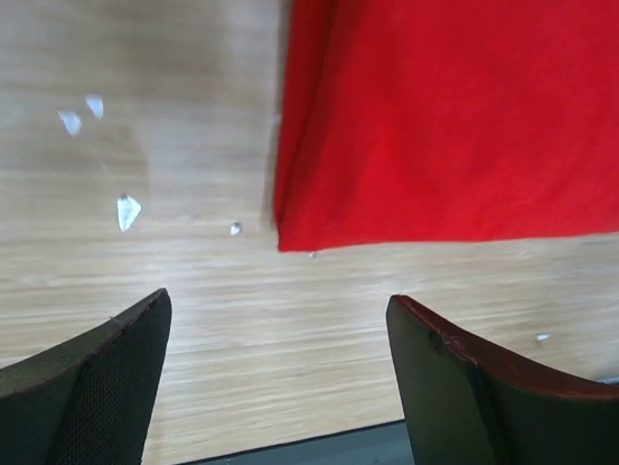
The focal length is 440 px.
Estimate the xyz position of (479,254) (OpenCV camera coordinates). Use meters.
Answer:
(0.103, 0.014, 0.271)

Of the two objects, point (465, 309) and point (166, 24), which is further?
point (465, 309)

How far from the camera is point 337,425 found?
35.2cm

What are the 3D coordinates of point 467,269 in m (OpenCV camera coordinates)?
(0.098, 0.023, 0.276)

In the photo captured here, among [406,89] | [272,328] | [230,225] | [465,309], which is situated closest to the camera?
[406,89]

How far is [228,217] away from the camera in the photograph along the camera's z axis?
193mm

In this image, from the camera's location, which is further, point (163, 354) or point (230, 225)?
point (230, 225)

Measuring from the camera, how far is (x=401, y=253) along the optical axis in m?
0.246

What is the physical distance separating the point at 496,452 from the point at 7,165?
167 millimetres

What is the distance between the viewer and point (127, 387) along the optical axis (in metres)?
0.102

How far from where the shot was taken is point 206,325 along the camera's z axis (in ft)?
0.755

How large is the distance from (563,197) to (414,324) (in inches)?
6.18

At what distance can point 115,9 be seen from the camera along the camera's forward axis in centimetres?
13.2

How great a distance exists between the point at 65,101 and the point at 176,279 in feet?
0.302

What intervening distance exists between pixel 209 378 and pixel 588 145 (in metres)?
0.236

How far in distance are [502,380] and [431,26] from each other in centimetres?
12.2

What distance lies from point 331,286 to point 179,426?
14.2cm

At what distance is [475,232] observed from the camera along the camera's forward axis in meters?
0.218

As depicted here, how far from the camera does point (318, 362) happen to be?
0.286 meters

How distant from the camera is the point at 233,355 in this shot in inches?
9.95

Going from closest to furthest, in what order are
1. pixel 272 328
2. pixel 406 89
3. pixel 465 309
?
pixel 406 89, pixel 272 328, pixel 465 309

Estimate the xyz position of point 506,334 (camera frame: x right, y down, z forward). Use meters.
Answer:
(0.154, 0.080, 0.347)
